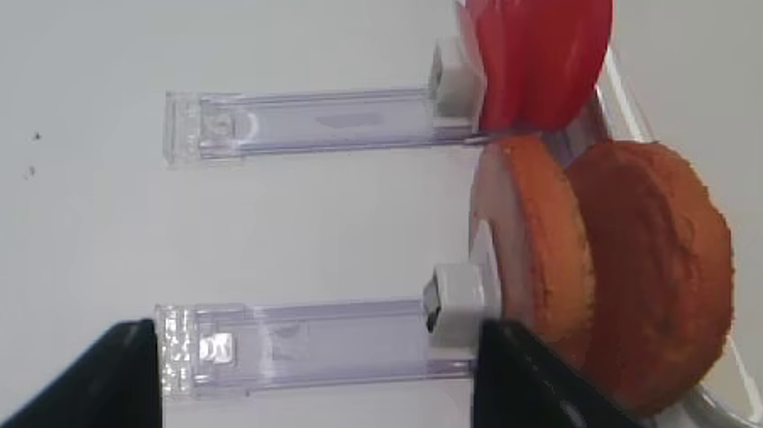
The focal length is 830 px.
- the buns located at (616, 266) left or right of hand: right
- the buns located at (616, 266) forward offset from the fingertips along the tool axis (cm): 14
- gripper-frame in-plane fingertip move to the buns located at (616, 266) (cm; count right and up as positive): [10, -7]
